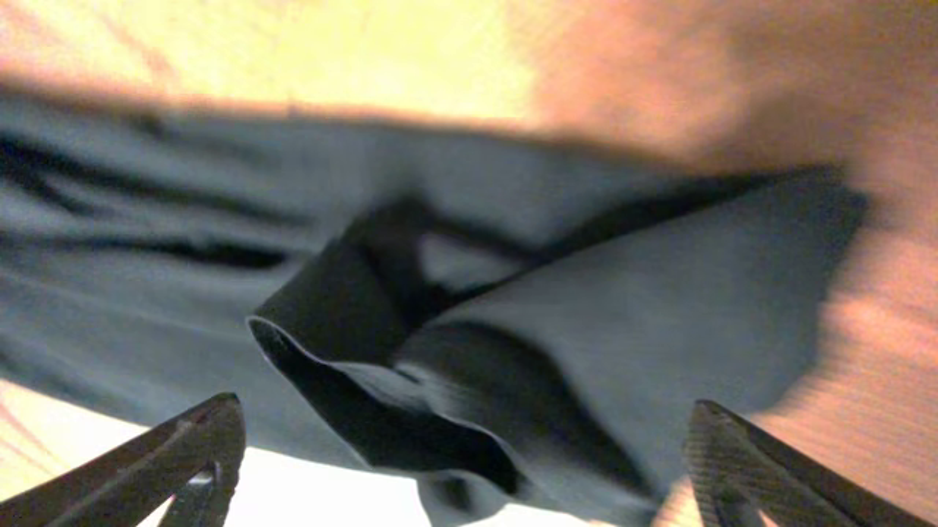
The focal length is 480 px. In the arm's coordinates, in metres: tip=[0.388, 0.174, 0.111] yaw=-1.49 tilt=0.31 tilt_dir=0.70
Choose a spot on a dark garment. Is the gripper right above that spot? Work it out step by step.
Dark garment: pixel (636, 286)
Where the gripper would land: (516, 291)
Error right in the image ≈ 0.048 m
Error up in the image ≈ 0.010 m
Image right, in the arm's axes = (cos(yaw), sin(yaw)) = (cos(-1.49), sin(-1.49)) = (0.081, -0.997)
Image up, in the arm's axes = (-sin(yaw), cos(yaw)) = (0.997, 0.081)
Move = error right × image right + error up × image up = 0.048 × (0.081, -0.997) + 0.010 × (0.997, 0.081) = (0.014, -0.047) m
Target = tip + move = (0.388, 0.174) + (0.014, -0.047) = (0.402, 0.127) m
Distance to move = √(0.014² + (-0.047)²) = 0.049 m
Lined up (within 0.02 m)? 0.049 ≥ 0.02, so no
